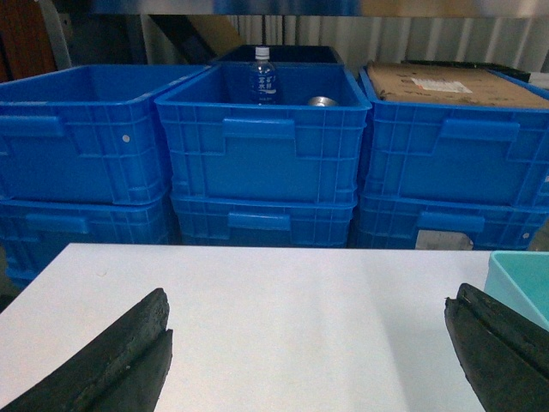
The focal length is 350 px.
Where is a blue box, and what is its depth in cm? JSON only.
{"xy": [292, 150], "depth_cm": 53.1}
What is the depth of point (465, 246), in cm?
62.7
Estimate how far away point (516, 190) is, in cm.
56.8
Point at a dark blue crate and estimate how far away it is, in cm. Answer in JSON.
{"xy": [391, 222], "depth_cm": 62.3}
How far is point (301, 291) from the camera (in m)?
0.48
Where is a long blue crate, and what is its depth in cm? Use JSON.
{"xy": [82, 139], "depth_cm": 50.5}
